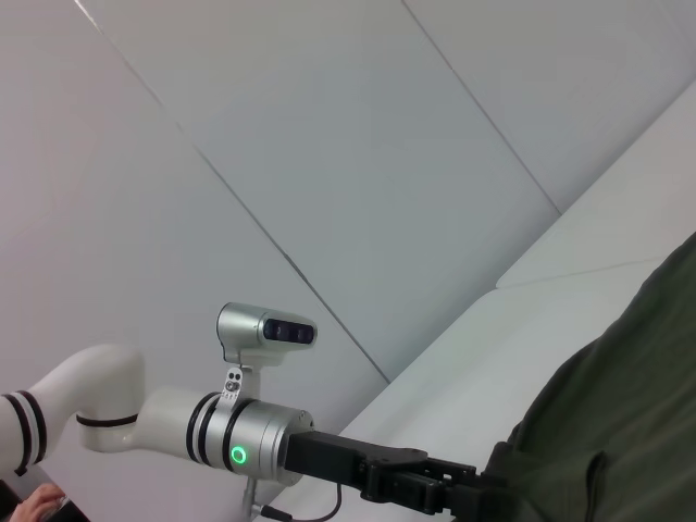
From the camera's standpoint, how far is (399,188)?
989 mm

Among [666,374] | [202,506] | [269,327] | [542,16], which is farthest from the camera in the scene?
[542,16]

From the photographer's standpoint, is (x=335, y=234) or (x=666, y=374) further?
(x=335, y=234)

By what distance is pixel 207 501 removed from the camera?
2.897 ft

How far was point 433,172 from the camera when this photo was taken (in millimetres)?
1006

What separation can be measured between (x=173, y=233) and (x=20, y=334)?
22.7 cm

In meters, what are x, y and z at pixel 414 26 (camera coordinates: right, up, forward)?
(0.092, 0.362, 1.006)

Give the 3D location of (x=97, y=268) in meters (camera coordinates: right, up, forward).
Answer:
(-0.336, -0.004, 0.868)

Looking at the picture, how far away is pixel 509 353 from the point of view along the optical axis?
0.703 metres

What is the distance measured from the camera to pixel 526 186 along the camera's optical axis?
104.8 cm

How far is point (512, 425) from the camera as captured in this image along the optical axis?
565 millimetres

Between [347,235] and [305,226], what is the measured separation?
0.064m

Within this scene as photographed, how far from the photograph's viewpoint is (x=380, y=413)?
841 mm

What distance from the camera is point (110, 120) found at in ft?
2.887

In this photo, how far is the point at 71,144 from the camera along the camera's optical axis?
2.838ft

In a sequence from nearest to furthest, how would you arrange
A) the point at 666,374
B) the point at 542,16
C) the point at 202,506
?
the point at 666,374, the point at 202,506, the point at 542,16

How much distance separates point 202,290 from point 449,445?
432mm

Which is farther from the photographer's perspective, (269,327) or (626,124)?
(626,124)

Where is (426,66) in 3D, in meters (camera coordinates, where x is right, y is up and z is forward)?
(0.111, 0.303, 1.010)

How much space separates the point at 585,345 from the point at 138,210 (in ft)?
1.945

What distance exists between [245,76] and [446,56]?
1.026 feet

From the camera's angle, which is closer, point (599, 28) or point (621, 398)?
point (621, 398)

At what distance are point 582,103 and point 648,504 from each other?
842 millimetres
